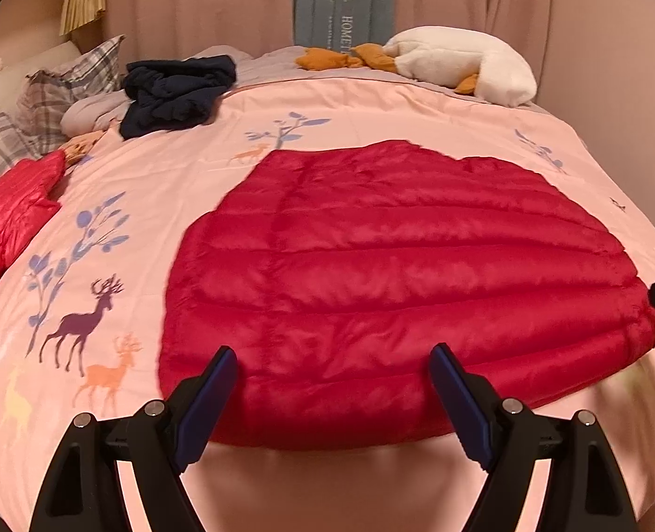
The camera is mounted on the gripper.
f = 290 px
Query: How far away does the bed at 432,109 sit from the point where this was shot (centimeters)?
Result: roughly 58.1 cm
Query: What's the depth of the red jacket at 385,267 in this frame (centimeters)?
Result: roughly 15.0 cm
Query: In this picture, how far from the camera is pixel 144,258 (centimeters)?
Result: roughly 26.0 cm
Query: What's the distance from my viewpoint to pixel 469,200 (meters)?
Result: roughly 0.178 m
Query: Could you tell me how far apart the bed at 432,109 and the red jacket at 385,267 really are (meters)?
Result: roughly 0.611 m
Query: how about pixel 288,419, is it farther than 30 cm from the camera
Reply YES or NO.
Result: NO
